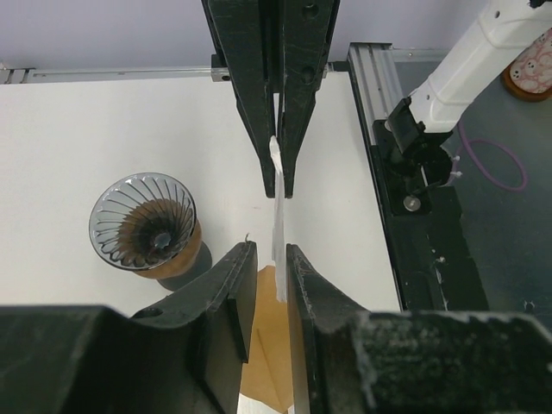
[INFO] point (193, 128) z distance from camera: 63.5 cm
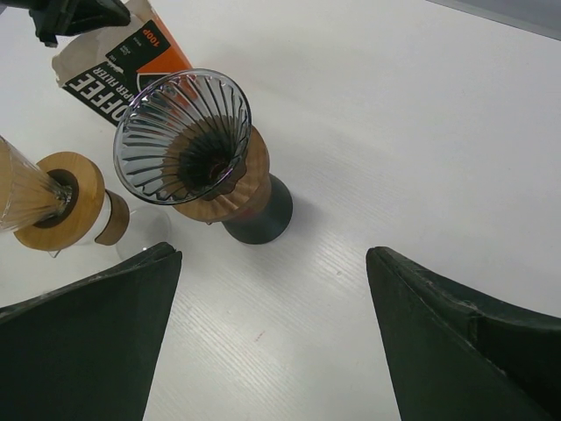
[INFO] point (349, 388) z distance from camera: 35.2 cm
